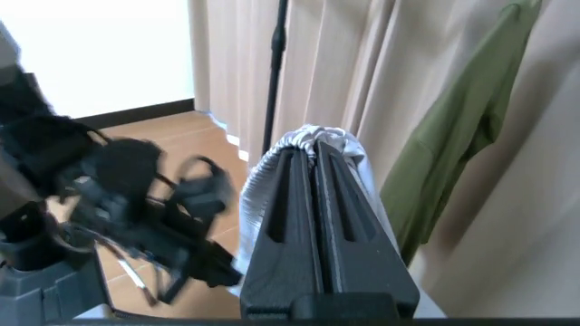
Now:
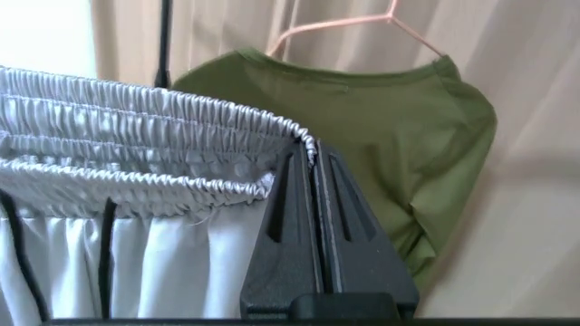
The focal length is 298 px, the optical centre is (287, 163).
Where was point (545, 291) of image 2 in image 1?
out of view
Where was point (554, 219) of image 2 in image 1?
out of view
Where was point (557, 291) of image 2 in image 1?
out of view
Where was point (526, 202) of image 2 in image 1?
out of view
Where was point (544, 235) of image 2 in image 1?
out of view
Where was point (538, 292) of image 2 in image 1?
out of view
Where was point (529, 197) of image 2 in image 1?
out of view
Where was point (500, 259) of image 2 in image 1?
out of view
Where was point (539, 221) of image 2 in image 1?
out of view
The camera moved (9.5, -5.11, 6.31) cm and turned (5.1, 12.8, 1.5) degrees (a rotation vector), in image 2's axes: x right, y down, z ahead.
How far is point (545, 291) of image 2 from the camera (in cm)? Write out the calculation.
Match in image 1: out of view, so can't triangulate
Depth by eye ≈ 44.7 cm
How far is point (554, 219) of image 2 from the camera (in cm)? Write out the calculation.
Match in image 1: out of view, so can't triangulate
Depth by eye ≈ 41.0 cm
